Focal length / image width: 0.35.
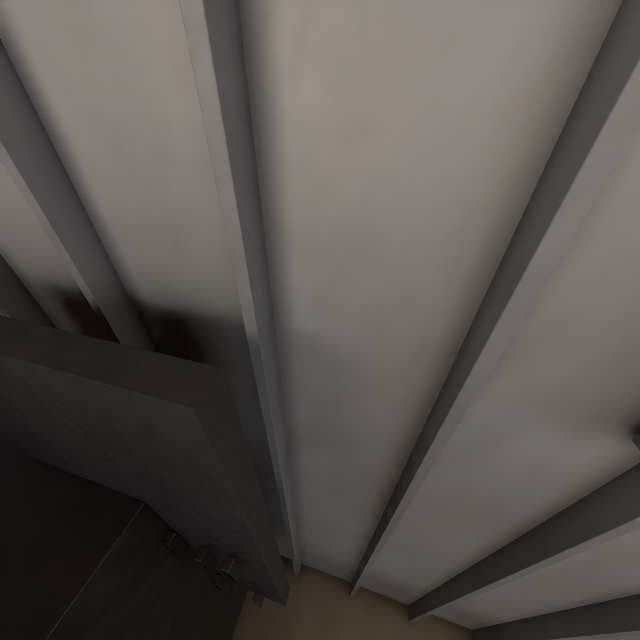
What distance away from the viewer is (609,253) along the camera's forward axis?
0.285 meters

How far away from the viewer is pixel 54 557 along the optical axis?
0.526m

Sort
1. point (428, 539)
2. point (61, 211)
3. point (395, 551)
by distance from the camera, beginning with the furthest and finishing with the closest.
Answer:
point (395, 551) > point (428, 539) > point (61, 211)

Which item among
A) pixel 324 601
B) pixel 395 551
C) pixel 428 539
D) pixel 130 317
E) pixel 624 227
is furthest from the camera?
pixel 324 601

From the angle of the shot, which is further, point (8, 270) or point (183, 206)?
point (8, 270)

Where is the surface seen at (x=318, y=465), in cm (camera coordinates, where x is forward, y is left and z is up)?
(78.0, 0.5, -45.7)

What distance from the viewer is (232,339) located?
1.796 feet

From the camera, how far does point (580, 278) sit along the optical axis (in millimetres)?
306

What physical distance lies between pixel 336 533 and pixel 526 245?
52.79 inches

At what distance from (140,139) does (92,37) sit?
102mm

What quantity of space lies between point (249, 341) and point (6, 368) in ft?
1.043

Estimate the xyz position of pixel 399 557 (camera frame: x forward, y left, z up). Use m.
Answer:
(1.064, -0.341, -1.018)

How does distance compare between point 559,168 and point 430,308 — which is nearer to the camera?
point 559,168

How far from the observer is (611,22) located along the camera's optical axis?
0.200 metres

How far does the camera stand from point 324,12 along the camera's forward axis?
9.39 inches

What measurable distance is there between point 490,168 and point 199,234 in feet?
1.364

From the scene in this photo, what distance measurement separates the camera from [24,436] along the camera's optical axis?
1.824ft

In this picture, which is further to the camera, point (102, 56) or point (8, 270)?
point (8, 270)

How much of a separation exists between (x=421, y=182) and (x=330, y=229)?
0.413ft

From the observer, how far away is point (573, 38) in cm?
20.9

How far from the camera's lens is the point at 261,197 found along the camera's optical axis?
0.355m

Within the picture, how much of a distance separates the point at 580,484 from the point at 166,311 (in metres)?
0.951

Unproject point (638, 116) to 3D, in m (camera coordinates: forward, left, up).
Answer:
(0.182, -0.234, 0.150)
